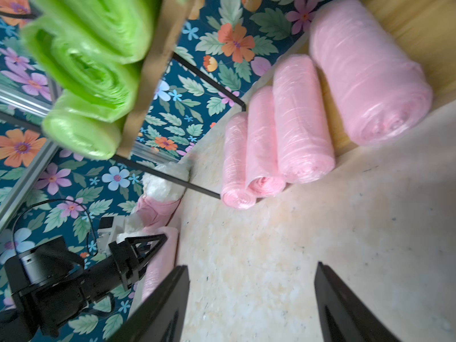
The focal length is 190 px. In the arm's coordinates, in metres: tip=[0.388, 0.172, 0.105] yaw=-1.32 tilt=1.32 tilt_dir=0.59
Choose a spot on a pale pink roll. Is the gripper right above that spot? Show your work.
Pale pink roll: at (304, 144)
Where the gripper would land: (350, 296)
Gap right in the picture ~ 0.023 m (measured in the arm's xy plane; from this camera angle, the point appears left of the landing spot)
Gap up in the picture ~ 0.093 m
Picture right, in the arm's axes = (cos(yaw), sin(yaw)) = (cos(-1.32), sin(-1.32)) = (0.248, -0.969)
Picture up, in the arm's axes = (-sin(yaw), cos(yaw)) = (0.969, 0.248)
Move = gap right * picture right + gap up * picture up = 0.023 * (0.248, -0.969) + 0.093 * (0.969, 0.248) = (0.096, 0.001) m
New position = tip + move = (0.388, 0.172) + (0.096, 0.001) = (0.484, 0.173) m
Distance to move = sqrt(0.096**2 + 0.001**2) = 0.096 m
Lined up (within 0.02 m)? 0.096 >= 0.02, so no
